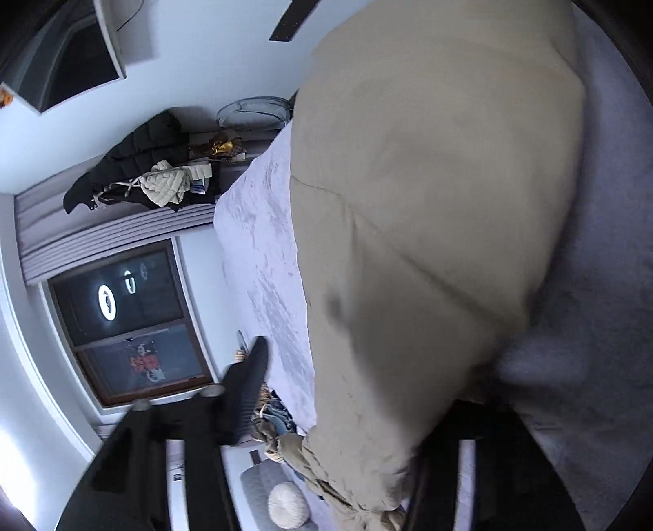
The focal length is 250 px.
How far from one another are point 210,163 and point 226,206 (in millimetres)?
1072

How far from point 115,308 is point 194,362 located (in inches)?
34.35

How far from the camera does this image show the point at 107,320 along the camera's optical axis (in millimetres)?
1576

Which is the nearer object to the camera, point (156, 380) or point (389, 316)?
point (389, 316)

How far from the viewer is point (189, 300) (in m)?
1.77

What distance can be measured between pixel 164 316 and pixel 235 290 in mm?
1274

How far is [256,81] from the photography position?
3.280 ft

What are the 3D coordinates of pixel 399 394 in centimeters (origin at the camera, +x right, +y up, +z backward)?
(2.9, -4.1, -7.9)

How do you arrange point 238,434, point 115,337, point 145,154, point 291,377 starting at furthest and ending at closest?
1. point 115,337
2. point 145,154
3. point 291,377
4. point 238,434

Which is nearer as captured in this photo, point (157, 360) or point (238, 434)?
point (238, 434)

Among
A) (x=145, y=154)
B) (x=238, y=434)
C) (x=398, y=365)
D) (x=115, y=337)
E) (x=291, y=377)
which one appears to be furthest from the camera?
(x=115, y=337)

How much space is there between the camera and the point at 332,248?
110mm

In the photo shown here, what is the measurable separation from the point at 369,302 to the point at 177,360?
7.794ft

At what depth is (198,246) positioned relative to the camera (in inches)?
67.97

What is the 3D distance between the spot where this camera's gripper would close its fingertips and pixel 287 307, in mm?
140

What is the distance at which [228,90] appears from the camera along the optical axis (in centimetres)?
102.2

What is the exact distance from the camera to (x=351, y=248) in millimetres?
94

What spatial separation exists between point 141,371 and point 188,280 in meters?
1.08

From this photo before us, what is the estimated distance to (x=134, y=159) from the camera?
105.6cm

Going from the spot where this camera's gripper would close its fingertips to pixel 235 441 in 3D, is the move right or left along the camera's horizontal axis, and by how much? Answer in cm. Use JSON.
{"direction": "left", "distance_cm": 2.5}

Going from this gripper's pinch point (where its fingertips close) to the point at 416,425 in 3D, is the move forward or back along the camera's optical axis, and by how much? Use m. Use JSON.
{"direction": "back", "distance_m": 0.058}

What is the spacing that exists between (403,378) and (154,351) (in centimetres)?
238.3

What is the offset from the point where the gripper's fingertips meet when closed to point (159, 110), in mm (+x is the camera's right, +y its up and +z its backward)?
(-903, 990, -840)

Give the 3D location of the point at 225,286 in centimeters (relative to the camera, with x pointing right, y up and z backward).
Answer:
(-73.0, -5.5, -187.1)

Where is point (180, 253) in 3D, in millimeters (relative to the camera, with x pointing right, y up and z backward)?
(-1036, 191, -1677)

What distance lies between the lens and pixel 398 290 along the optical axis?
78mm
